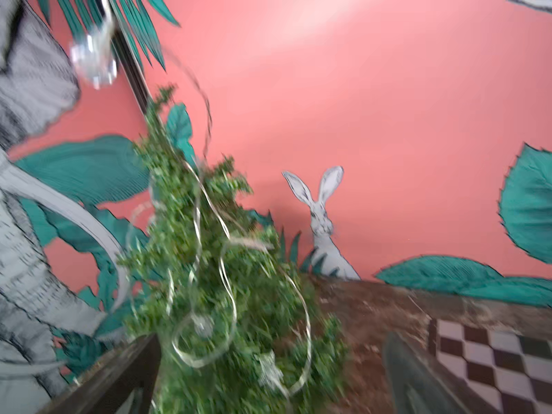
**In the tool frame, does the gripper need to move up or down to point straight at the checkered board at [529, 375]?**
Down.

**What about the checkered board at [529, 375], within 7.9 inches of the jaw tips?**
No.

